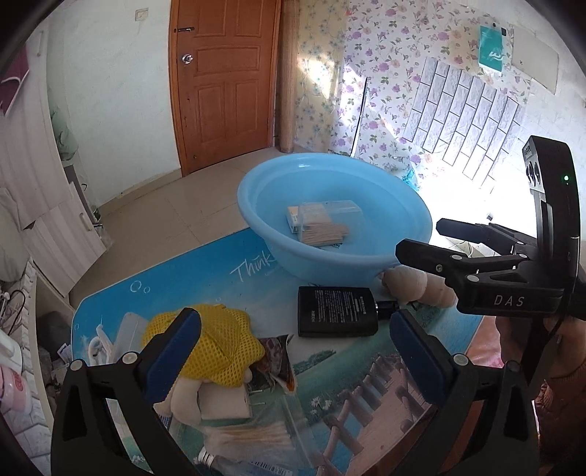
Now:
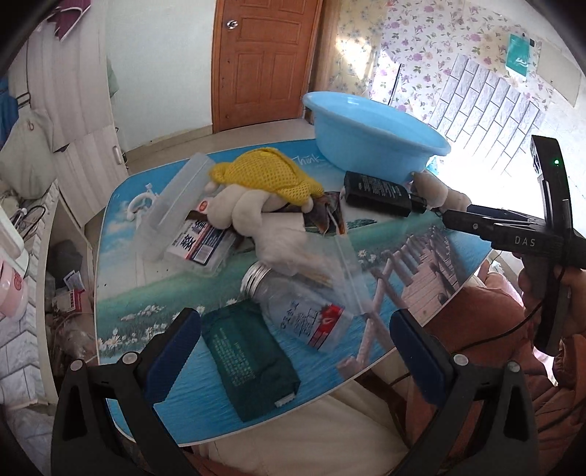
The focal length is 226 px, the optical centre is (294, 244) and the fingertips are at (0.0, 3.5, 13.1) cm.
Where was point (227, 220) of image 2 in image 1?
[169, 413]
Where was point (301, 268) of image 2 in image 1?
[242, 459]
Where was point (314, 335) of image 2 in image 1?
out of view
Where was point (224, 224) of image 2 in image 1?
[167, 414]
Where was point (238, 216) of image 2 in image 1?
[176, 414]
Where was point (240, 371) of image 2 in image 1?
out of view
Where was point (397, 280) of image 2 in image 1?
[354, 422]
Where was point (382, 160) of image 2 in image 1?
[339, 272]
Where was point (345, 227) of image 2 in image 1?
[295, 380]
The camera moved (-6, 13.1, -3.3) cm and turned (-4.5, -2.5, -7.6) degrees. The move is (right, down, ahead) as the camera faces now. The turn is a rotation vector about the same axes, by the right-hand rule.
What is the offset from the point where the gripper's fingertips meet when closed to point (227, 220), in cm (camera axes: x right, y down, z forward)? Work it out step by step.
Match in image 1: (169, 413)
Lens distortion: too large to triangulate
Depth by eye ≈ 17.2 cm
Right of the camera ≈ -5.3 cm
Down from the camera ≈ -1.9 cm
From the fingertips = (right, down, depth) - fingertips = (-5.3, -1.9, 17.2) - (0.0, 3.5, 13.1) = (-5.3, -5.4, 4.1) cm
Between the fingers? no
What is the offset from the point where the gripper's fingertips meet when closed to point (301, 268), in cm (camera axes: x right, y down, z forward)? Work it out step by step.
Match in image 1: (242, 459)
Lens distortion: too large to triangulate
Depth by eye ≈ 15.6 cm
Right of the camera = (x - centre x) × depth / focal length = (301 - 294) × 15.6 / 226 = 0.5 cm
Down from the camera = (y - centre y) × depth / focal length = (268 - 244) × 15.6 / 226 = 1.7 cm
From the fingertips = (right, down, depth) - fingertips = (0.5, 1.7, 15.6) - (0.0, 3.5, 13.1) = (0.5, -1.8, 2.5) cm
Between the fingers? no
